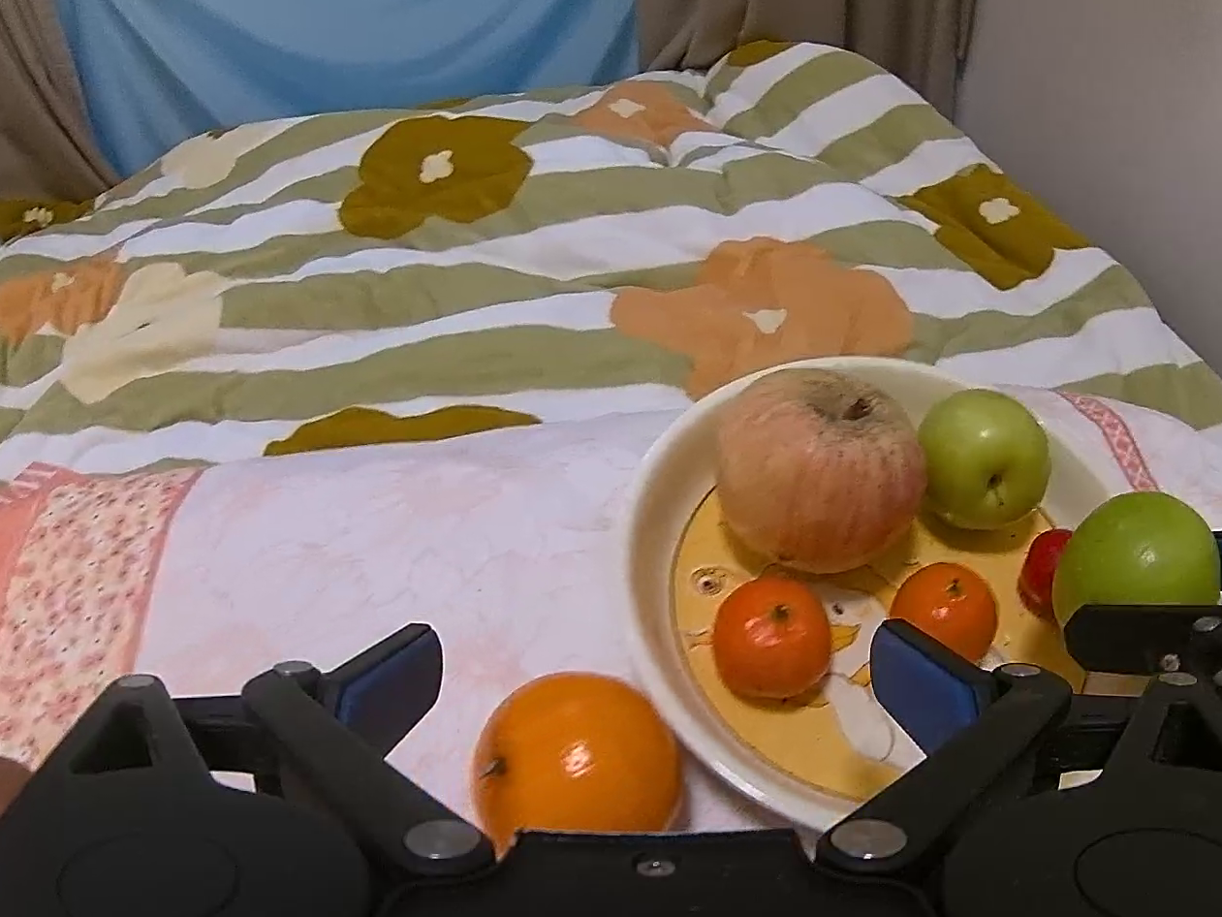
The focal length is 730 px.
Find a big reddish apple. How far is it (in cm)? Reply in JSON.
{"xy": [820, 469], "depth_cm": 21.4}
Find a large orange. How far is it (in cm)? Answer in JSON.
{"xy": [578, 755], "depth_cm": 17.1}
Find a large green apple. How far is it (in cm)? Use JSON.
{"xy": [1137, 552], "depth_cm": 16.0}
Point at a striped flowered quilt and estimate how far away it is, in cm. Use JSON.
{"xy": [476, 261], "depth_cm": 72.3}
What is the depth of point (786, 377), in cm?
24.0
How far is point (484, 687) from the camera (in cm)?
23.6
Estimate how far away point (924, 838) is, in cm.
6.1
